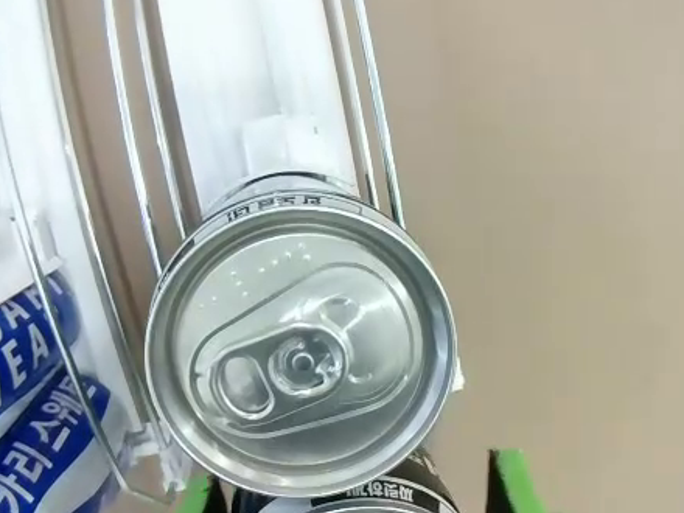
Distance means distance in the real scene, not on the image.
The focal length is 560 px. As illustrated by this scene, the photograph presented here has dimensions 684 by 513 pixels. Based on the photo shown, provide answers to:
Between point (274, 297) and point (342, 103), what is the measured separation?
144mm

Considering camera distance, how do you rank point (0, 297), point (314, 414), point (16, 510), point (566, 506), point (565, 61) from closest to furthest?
point (314, 414)
point (16, 510)
point (0, 297)
point (565, 61)
point (566, 506)

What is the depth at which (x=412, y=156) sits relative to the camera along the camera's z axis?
0.237 meters

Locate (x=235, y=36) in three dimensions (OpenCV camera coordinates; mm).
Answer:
(-43, -90, 214)

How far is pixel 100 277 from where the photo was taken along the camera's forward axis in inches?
8.85

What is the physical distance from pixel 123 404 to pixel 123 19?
168 mm

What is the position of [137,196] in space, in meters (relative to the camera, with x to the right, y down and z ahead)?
(-0.085, -0.026, 0.224)

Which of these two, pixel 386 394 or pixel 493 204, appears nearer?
pixel 386 394

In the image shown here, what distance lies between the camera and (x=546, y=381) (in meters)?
0.264

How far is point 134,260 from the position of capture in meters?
0.228

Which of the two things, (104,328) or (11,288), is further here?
(104,328)

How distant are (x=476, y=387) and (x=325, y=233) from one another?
182 millimetres

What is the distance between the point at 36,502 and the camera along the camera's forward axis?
0.141 m

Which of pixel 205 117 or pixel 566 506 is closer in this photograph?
pixel 205 117

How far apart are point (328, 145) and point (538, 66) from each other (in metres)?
0.103

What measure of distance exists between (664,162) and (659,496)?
0.204m

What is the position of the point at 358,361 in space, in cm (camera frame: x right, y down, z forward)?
(0.3, 1.9, 10.3)

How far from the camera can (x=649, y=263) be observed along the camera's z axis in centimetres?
25.9

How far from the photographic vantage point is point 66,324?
20.5 centimetres

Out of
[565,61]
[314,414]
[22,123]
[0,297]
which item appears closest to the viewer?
[314,414]

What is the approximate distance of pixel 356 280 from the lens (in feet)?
0.343

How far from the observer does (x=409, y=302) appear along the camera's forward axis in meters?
0.105

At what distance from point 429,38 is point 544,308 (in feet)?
0.444
